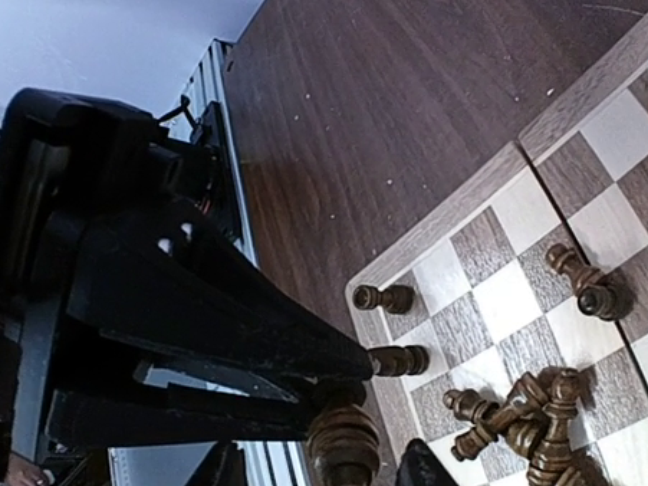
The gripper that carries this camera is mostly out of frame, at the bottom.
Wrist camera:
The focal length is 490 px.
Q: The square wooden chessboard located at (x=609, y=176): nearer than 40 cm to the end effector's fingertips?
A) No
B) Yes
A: B) Yes
